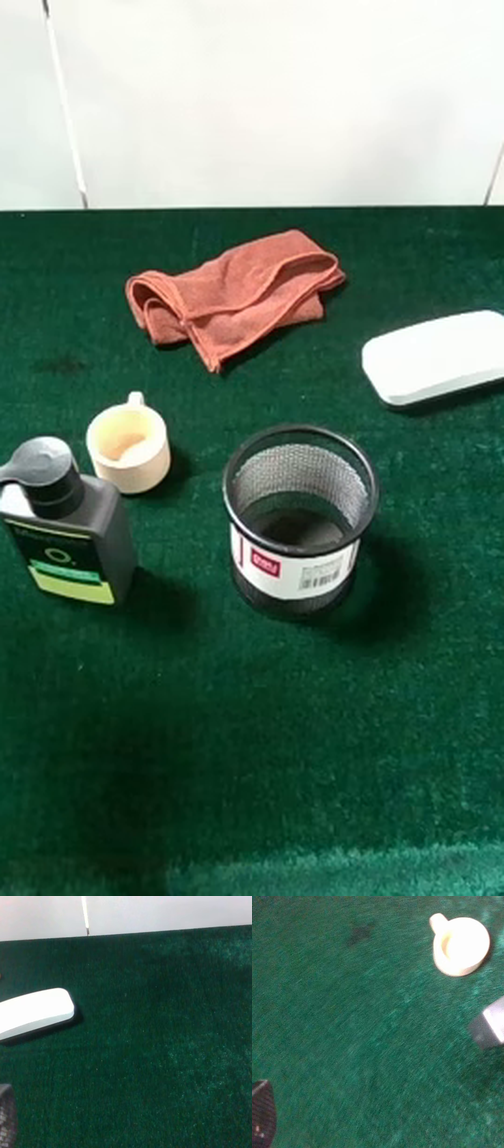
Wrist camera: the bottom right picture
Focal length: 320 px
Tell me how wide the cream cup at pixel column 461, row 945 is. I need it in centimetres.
It's about 6.3 centimetres across.
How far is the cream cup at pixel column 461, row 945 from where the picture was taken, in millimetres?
Looks like 376 millimetres.
